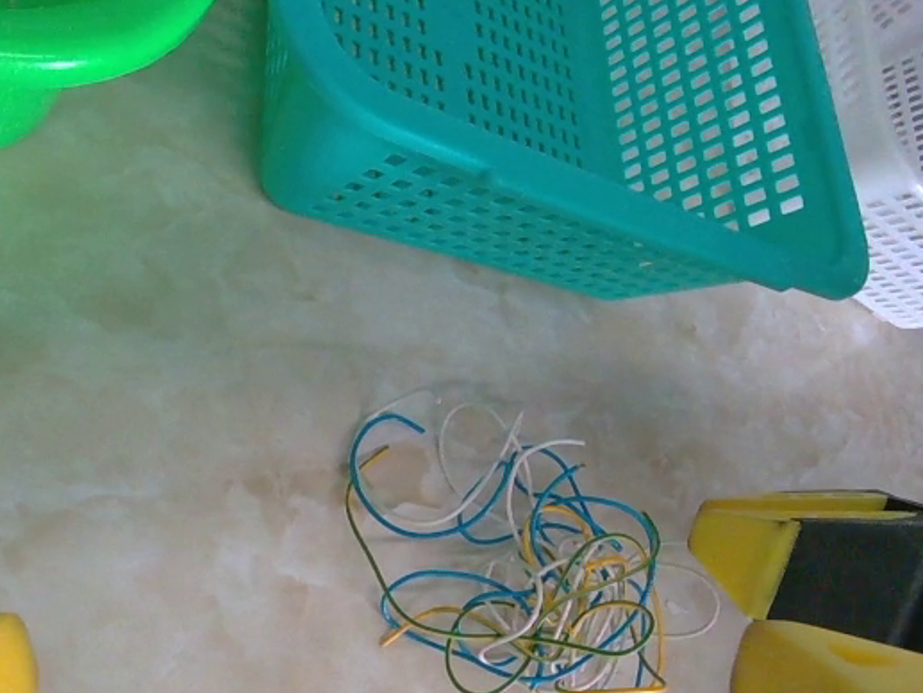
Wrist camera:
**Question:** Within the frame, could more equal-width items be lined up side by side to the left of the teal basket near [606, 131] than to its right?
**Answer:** yes

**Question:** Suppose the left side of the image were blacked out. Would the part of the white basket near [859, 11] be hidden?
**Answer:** no

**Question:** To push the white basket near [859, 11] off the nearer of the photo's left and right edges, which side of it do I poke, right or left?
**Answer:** left

